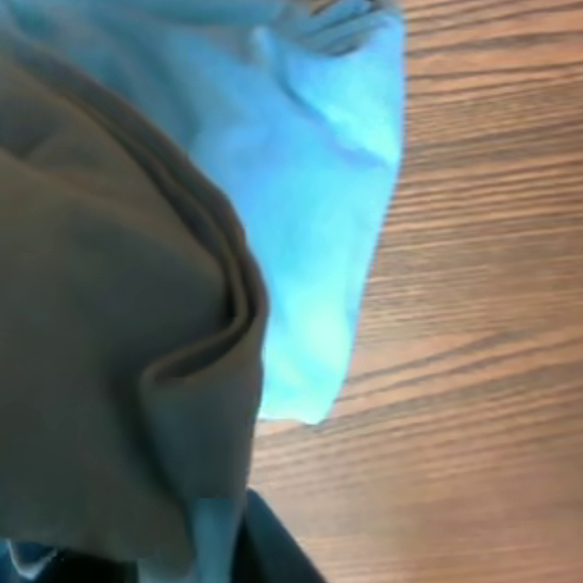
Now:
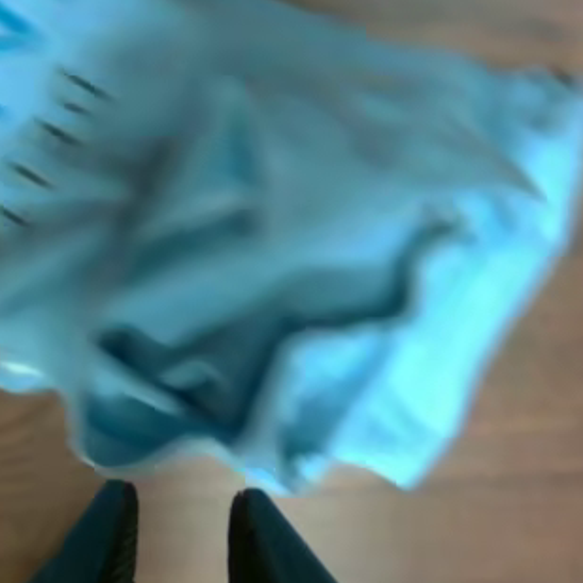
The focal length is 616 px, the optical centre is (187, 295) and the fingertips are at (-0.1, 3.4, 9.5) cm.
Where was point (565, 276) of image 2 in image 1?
[423, 194]
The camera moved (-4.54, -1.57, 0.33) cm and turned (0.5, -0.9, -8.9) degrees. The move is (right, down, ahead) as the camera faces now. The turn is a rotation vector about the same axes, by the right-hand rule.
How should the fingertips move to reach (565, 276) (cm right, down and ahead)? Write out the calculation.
Match in image 1: (423, 194)
Lens distortion: small
Corrected for the turn = (423, 194) rotated by (-0.5, 0.9, 8.9) degrees = (446, 238)
Parallax in x = 446 - 565 = -119 px
Pixels from centre = 446 - 187 = 259 px
Depth = (focal length * move right - pixels from centre * move ahead) / parallax = (616 * (-4.54) - 259 * 0.33) / (-119) = (-2796.64 - 85.47) / (-119) = -2882.11 / (-119) = 24.2 cm
Right of the camera ~ 15.0 cm
Down from the camera ~ -0.8 cm
From the fingertips = (right, down, depth) - fingertips = (15.0, -0.8, 24.2) - (-0.1, 3.4, 9.5) = (15.1, -4.2, 14.7) cm
Between the fingers? no
